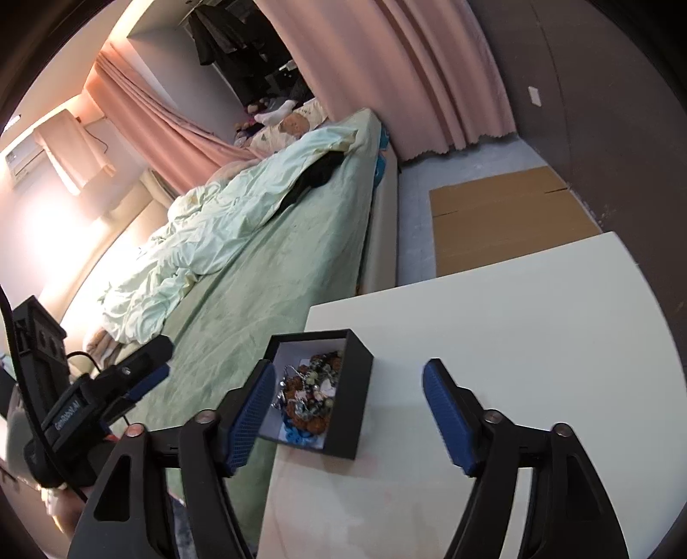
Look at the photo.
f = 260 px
the camera and the black box at (350, 400) less than 0.3 m apart?
=> Yes
distance from camera to the bed at (266, 275)?
=> Around 0.526 m
the depth at the spot at (369, 79)?
=> Around 1.093 m
is the spot at (406, 198) closer than 0.93 m to the camera
=> No
Distance from camera to the spot at (430, 109) minus distance to the spot at (487, 229): what is it?
=> Around 0.241 m
Camera distance of the spot at (479, 272)?
=> Around 0.279 m
Does the spot at (529, 404) lie farther from the camera than the spot at (509, 368)?
=> No
